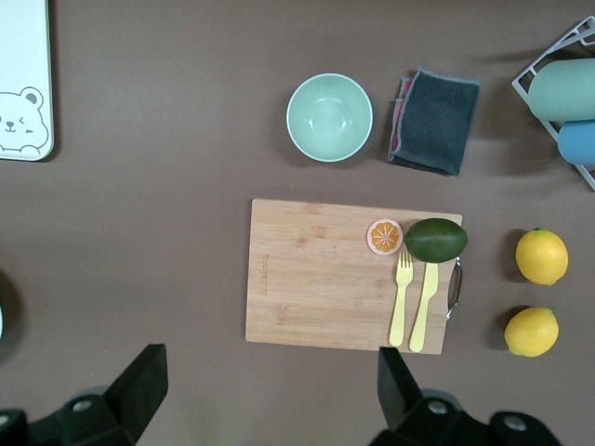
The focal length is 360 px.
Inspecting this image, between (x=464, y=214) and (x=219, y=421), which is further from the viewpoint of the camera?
(x=219, y=421)

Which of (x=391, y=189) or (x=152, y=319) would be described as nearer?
(x=391, y=189)

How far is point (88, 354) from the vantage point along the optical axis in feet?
2.037

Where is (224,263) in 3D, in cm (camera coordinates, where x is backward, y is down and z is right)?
(-59.3, 6.4, -12.4)

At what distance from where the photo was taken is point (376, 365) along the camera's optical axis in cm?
61.9

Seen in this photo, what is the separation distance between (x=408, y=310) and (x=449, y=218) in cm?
16.3

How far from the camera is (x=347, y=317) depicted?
1.946 feet

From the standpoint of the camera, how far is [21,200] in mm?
580

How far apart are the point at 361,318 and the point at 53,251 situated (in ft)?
1.715

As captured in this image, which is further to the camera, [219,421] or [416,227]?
[219,421]

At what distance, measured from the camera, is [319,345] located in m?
0.602

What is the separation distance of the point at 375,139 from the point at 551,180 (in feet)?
0.952

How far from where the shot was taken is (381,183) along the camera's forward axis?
570mm

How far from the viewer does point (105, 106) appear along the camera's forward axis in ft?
1.824

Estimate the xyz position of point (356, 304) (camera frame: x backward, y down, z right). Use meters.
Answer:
(-0.589, 0.131, 0.093)

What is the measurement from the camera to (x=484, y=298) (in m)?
0.599

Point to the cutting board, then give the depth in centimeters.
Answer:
(316,280), 58.2 centimeters

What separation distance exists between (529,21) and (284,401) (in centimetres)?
72.5
